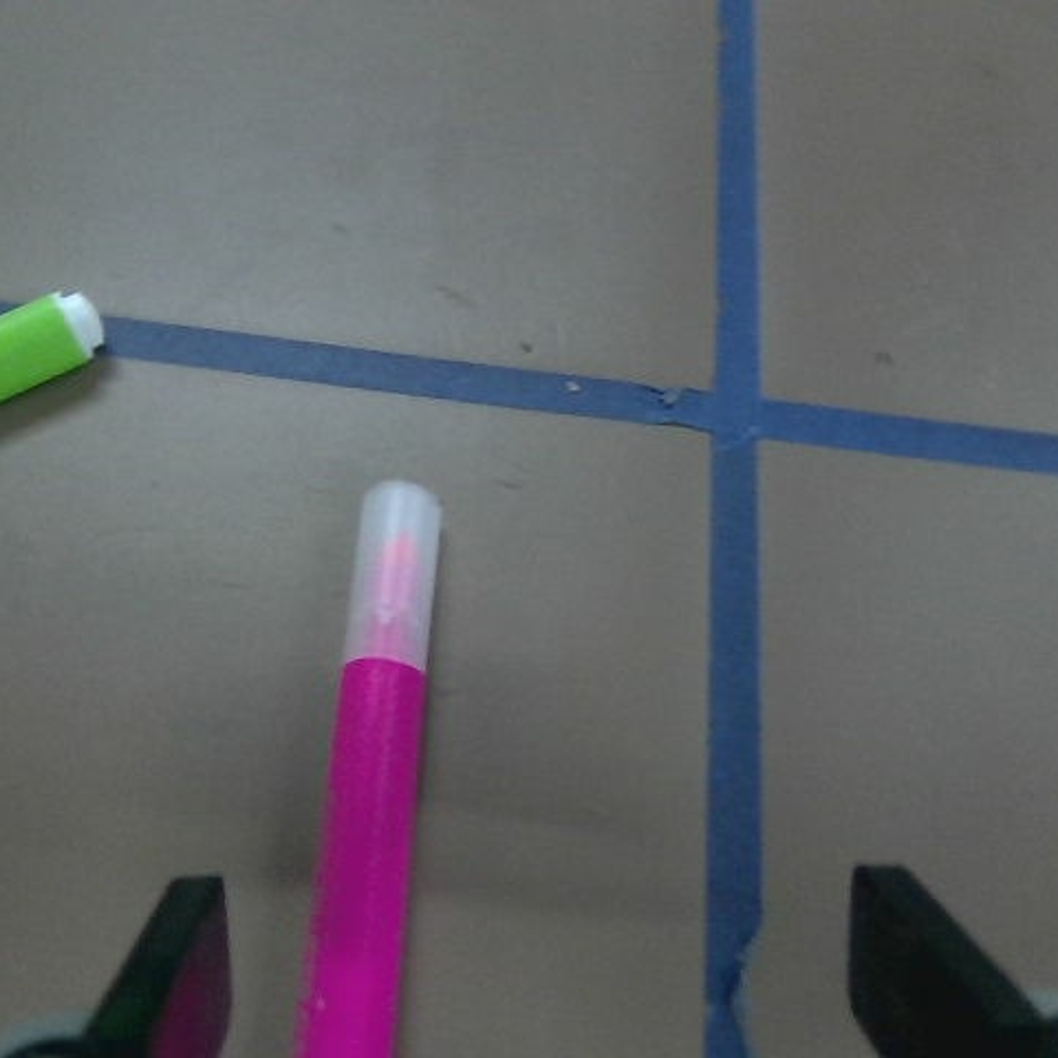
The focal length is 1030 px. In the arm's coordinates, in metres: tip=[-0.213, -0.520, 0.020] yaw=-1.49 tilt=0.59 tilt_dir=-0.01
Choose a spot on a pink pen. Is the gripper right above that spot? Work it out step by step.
Pink pen: pixel (371, 803)
Spot straight below the gripper: (519, 913)
Offset right in the picture ≈ -0.026 m
Offset up in the picture ≈ 0.017 m
Picture right, in the arm's axes = (cos(yaw), sin(yaw)) = (cos(-1.49), sin(-1.49)) = (0.081, -0.997)
Picture up, in the arm's axes = (-sin(yaw), cos(yaw)) = (0.997, 0.081)
Move = offset right · picture right + offset up · picture up = -0.026 · (0.081, -0.997) + 0.017 · (0.997, 0.081) = (0.015, 0.027) m
Goal = tip + move = (-0.213, -0.520) + (0.015, 0.027) = (-0.198, -0.493) m
Distance to move = √(0.015² + 0.027²) = 0.031 m
Lined up (within 0.02 m)? 0.031 ≥ 0.02, so no
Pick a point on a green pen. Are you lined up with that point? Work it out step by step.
Green pen: pixel (42, 340)
Spot straight below the gripper: (519, 913)
Offset right in the picture ≈ -0.095 m
Offset up in the picture ≈ 0.109 m
Picture right, in the arm's axes = (cos(yaw), sin(yaw)) = (cos(-1.49), sin(-1.49)) = (0.081, -0.997)
Picture up, in the arm's axes = (-sin(yaw), cos(yaw)) = (0.997, 0.081)
Move = offset right · picture right + offset up · picture up = -0.095 · (0.081, -0.997) + 0.109 · (0.997, 0.081) = (0.101, 0.104) m
Goal = tip + move = (-0.213, -0.520) + (0.101, 0.104) = (-0.112, -0.416) m
Distance to move = √(0.101² + 0.104²) = 0.145 m
Lined up (within 0.02 m)? 0.145 ≥ 0.02, so no
